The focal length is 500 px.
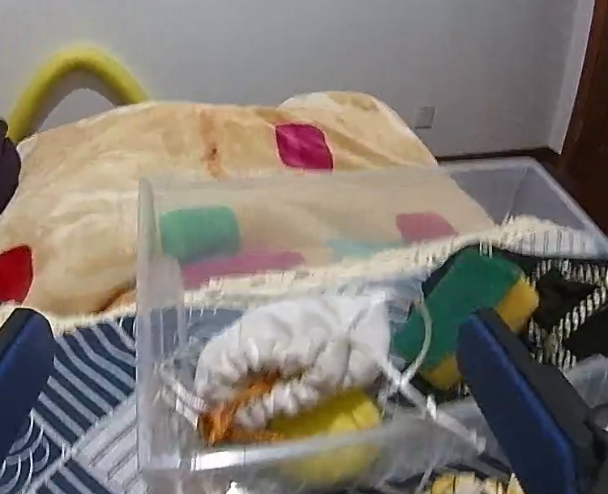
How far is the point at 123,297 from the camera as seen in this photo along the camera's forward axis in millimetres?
495

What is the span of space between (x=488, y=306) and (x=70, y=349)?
21.6cm

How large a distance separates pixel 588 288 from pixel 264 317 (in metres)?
0.164

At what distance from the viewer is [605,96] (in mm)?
1850

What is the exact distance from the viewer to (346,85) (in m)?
1.669

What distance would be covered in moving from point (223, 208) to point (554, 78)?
7.488 ft

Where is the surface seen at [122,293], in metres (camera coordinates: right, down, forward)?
(-0.189, 0.053, 0.498)

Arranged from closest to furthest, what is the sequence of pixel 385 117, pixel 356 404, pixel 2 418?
pixel 2 418 → pixel 356 404 → pixel 385 117

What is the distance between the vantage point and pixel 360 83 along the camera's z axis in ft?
5.531

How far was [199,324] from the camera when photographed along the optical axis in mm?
280

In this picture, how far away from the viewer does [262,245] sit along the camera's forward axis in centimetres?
29.3

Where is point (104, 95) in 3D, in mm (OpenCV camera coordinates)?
(-601, -447, 1363)

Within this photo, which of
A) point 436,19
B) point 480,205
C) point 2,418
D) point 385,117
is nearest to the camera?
point 2,418

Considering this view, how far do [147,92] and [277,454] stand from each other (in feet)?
4.773

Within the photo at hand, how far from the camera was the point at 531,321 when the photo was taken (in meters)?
0.231

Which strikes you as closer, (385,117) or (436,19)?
(385,117)

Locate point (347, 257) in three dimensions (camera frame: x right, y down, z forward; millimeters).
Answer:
(27, 7, 315)

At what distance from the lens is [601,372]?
191 mm

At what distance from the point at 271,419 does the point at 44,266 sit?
41.3cm

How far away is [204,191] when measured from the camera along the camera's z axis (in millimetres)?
263

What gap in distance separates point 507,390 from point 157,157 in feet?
2.096

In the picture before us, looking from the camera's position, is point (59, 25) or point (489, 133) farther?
point (489, 133)

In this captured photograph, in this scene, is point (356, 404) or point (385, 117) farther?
point (385, 117)
